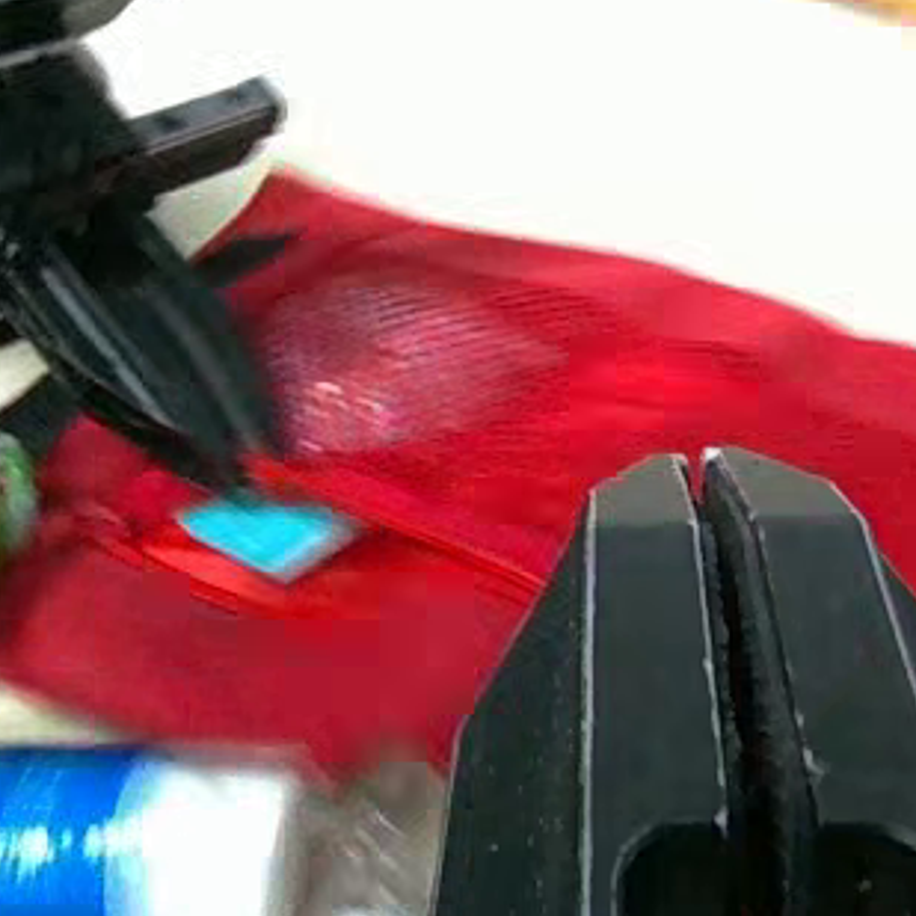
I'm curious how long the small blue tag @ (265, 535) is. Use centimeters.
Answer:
3.2 cm
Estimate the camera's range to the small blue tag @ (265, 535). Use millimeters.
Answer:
221 mm
